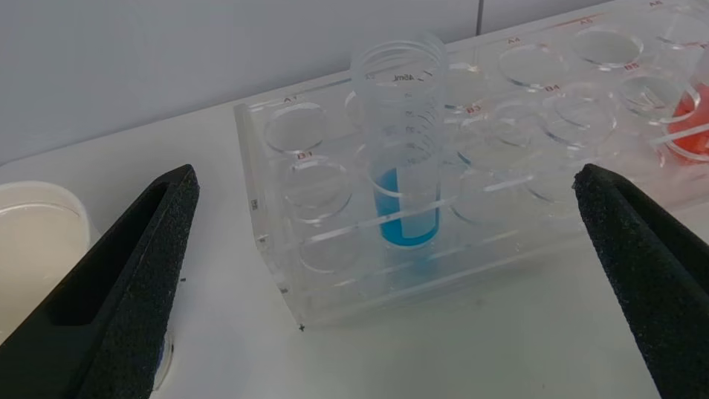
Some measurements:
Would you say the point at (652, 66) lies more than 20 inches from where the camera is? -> No.
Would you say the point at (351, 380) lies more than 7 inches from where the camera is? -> Yes.
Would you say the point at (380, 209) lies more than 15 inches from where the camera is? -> No.
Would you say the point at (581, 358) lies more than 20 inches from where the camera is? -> No.
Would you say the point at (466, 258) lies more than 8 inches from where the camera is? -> Yes.
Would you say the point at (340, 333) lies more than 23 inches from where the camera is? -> No.
